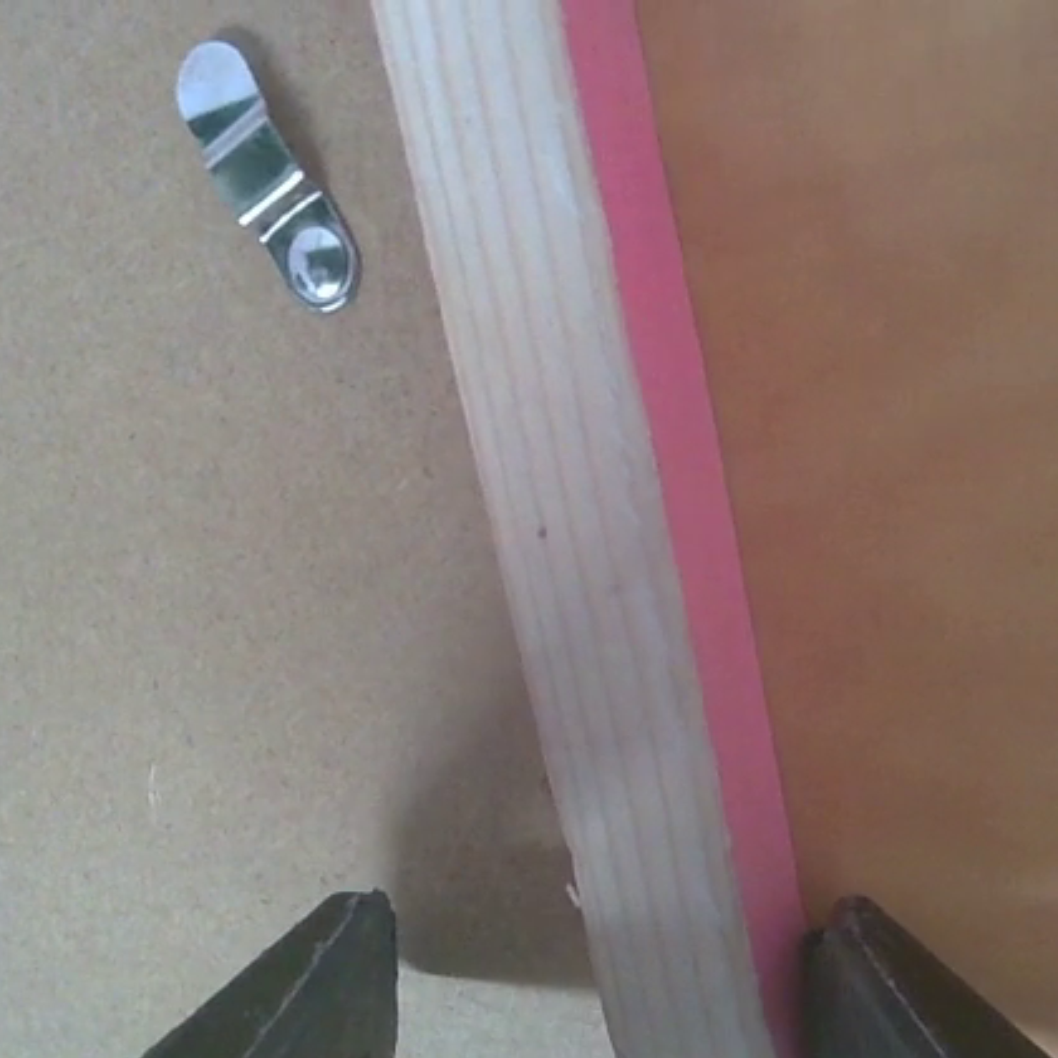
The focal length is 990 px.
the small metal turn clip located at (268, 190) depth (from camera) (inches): 4
